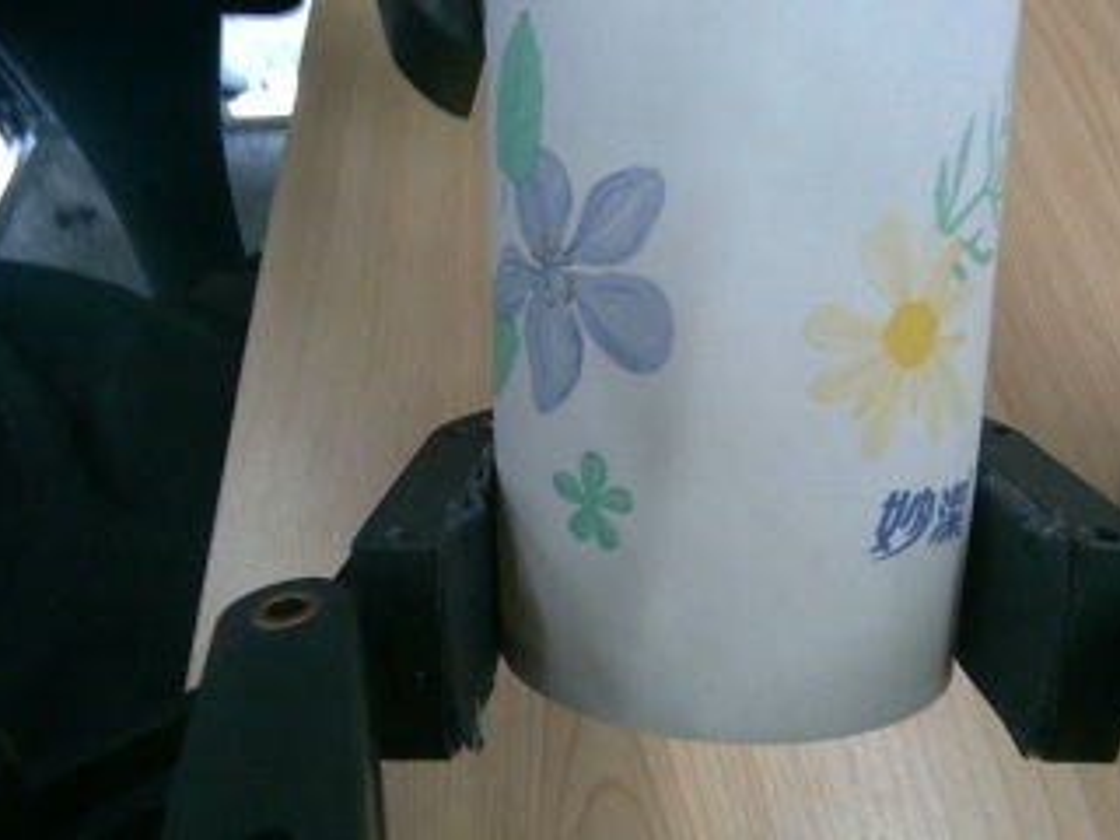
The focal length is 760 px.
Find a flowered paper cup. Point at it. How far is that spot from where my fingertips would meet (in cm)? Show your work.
Where the fingertips would meet: pixel (709, 463), depth: about 11.2 cm
Flowered paper cup: pixel (750, 148), depth: about 6.5 cm
Ahead = object depth - fingertip depth = 6.5 - 11.2 = -4.7 cm
Right of the fingertips: about 0.0 cm
Down from the fingertips: about -3.0 cm
Total distance = sqrt(ahead^2 + right^2 + down^2) = sqrt((-4.7)^2 + 0.0^2 + (-3.0)^2) = 5.6 cm
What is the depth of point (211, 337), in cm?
31.8
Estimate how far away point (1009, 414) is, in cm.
23.2
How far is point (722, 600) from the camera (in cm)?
7.4
